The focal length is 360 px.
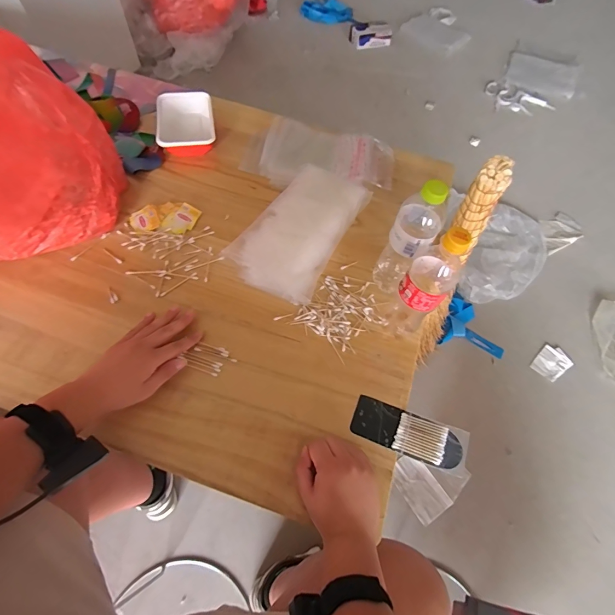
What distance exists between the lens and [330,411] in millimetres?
535

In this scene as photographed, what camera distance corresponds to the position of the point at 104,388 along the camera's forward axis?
1.516 ft

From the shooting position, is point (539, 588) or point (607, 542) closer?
point (539, 588)

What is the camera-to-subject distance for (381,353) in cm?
58.4

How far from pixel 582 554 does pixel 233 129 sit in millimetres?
1293

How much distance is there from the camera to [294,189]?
25.18 inches

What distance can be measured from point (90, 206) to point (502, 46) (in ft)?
7.102

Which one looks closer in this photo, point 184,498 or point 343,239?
point 343,239

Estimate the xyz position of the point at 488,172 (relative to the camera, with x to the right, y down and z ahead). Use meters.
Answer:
(0.209, -0.156, 0.412)

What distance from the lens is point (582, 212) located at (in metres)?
1.363

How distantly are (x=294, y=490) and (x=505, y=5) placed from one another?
2.715m

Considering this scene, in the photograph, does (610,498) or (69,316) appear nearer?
(69,316)

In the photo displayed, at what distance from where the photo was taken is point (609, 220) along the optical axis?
134.3 centimetres

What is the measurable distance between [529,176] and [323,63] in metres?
1.102

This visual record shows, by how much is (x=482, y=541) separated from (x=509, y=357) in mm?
512

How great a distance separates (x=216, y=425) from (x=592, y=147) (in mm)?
1898

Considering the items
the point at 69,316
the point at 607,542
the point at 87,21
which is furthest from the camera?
the point at 87,21

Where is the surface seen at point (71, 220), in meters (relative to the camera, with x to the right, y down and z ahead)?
(-0.395, -0.145, 0.603)

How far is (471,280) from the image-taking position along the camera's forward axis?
120.3 cm

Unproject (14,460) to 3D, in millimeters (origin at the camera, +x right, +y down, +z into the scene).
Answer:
(-315, 165, 387)

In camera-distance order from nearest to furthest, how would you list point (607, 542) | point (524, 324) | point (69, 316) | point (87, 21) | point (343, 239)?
point (69, 316), point (343, 239), point (607, 542), point (524, 324), point (87, 21)

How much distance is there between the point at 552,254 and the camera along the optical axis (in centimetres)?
127.3

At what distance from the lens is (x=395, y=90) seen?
1695 millimetres
